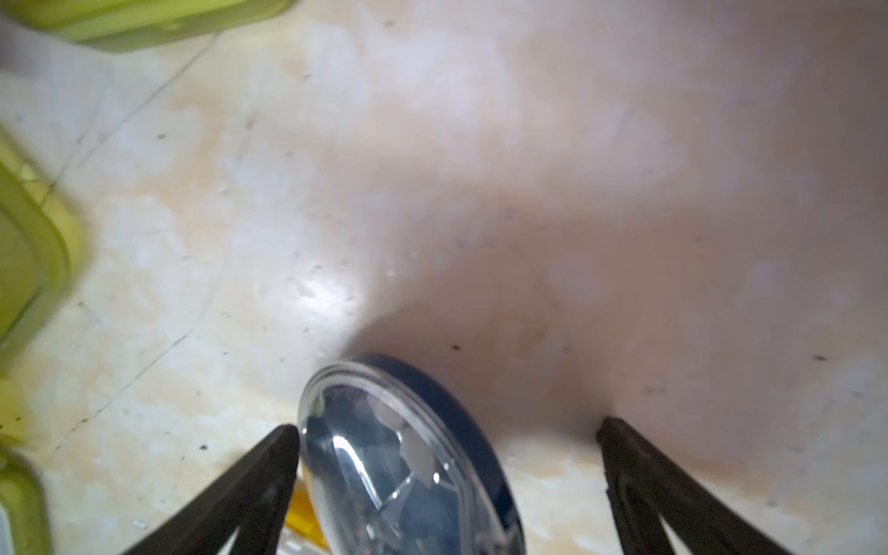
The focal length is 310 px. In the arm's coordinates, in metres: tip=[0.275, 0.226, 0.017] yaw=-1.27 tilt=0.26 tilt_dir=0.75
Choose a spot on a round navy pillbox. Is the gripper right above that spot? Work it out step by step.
Round navy pillbox: at (408, 457)
Going straight down, the gripper lands at: (448, 450)
Error right in the picture ≈ -0.010 m
Error up in the picture ≈ 0.005 m, ignoring height (the point only appears below the landing spot because of the viewpoint)
Picture right, in the arm's axes = (cos(yaw), sin(yaw)) = (cos(-1.27), sin(-1.27)) = (0.296, -0.955)
Picture up, in the arm's axes = (-sin(yaw), cos(yaw)) = (0.955, 0.296)
Move = error right * picture right + error up * picture up = -0.010 * (0.296, -0.955) + 0.005 * (0.955, 0.296) = (0.002, 0.011) m
Goal = tip + move = (0.275, 0.226) + (0.002, 0.011) = (0.277, 0.237) m
Distance to move = sqrt(0.002^2 + 0.011^2) = 0.011 m
Lined up (within 0.02 m)? 0.011 < 0.02, so yes
